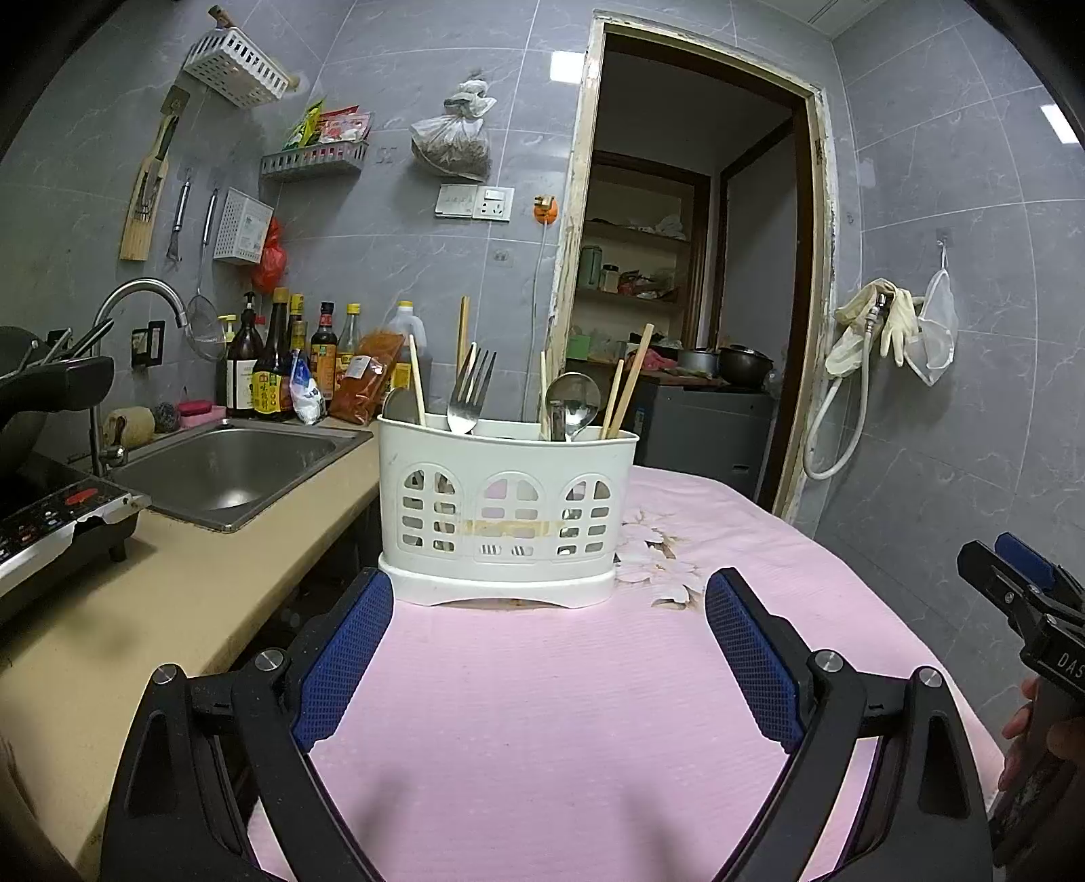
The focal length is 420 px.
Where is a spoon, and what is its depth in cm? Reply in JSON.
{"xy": [574, 399], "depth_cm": 31.2}
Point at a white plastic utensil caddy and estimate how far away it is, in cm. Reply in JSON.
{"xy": [491, 513], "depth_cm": 26.7}
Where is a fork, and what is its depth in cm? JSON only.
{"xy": [468, 393], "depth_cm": 30.1}
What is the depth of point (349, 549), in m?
0.426
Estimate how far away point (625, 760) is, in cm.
16.1
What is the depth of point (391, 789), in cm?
12.7
